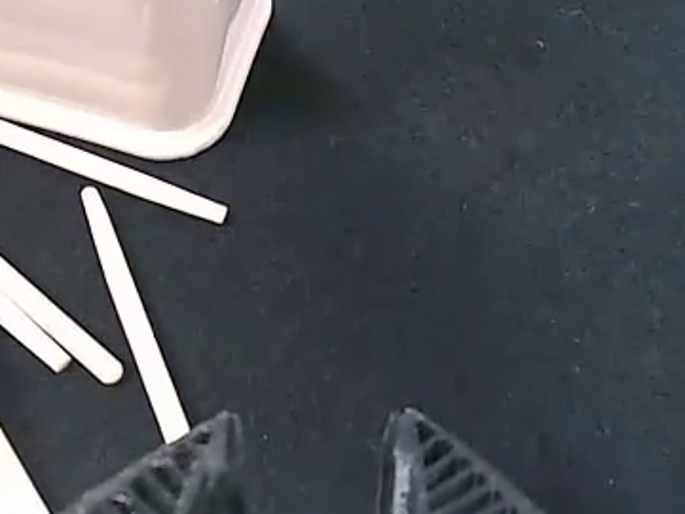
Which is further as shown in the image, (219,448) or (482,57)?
(482,57)

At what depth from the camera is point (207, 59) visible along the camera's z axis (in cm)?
20.9

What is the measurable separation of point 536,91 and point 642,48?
0.112 feet

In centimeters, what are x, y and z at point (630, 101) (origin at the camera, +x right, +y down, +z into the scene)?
(7.5, -4.1, 23.3)

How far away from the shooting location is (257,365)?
0.19 meters

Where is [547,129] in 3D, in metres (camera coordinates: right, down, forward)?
(0.052, -0.032, 0.227)

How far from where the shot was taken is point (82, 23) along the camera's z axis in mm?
185

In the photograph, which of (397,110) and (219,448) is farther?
(397,110)

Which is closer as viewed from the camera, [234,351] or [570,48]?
[234,351]

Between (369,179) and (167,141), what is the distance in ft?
0.17

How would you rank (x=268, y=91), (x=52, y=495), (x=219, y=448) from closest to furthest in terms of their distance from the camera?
1. (x=219, y=448)
2. (x=52, y=495)
3. (x=268, y=91)

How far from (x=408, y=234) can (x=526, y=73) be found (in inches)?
2.34

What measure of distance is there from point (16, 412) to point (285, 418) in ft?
0.19

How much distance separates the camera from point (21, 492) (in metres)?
0.17

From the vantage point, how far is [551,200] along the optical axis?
0.22m

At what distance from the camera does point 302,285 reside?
20.0 centimetres

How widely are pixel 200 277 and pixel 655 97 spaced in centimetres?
12.9

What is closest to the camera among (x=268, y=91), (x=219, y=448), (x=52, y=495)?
(x=219, y=448)

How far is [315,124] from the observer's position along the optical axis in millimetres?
220

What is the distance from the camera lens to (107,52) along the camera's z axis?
0.635 feet

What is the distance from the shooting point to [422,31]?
0.776 feet

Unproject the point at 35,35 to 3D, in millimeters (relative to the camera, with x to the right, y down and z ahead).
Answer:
(-69, -49, 192)

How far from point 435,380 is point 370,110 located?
0.07m
